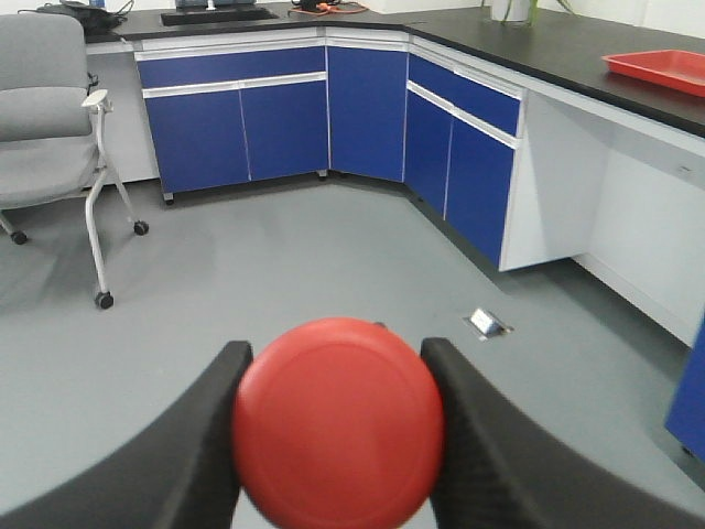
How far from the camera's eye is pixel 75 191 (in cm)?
173.3

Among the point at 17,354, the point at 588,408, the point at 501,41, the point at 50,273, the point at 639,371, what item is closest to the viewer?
the point at 588,408

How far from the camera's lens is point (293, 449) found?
0.093 m

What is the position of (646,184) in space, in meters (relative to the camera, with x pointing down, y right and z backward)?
(-0.163, 0.892, -1.605)

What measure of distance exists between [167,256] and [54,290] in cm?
40.0

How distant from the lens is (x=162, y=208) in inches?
97.83

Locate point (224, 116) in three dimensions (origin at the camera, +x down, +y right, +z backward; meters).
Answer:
(-0.542, -0.508, -2.380)

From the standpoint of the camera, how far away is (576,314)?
173.1 centimetres

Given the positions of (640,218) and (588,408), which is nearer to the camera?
(588,408)

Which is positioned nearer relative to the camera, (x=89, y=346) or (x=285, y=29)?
(x=89, y=346)

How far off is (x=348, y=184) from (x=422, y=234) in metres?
0.586

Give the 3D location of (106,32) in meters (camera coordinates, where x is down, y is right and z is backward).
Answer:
(-0.814, -0.917, -2.149)

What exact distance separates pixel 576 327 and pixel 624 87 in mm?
750

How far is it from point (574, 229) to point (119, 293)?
157.3 centimetres

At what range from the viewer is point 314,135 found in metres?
2.552

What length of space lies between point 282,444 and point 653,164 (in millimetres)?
1739

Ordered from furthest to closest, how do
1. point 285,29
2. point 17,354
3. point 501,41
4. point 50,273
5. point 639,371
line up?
point 285,29 → point 50,273 → point 501,41 → point 17,354 → point 639,371

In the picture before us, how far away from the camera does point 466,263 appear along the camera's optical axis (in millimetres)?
2000

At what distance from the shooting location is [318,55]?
2.383 meters

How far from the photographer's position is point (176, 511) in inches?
2.52

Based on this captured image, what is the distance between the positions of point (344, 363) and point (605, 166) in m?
1.869

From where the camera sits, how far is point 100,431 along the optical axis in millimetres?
1374

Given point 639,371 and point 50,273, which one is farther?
point 50,273
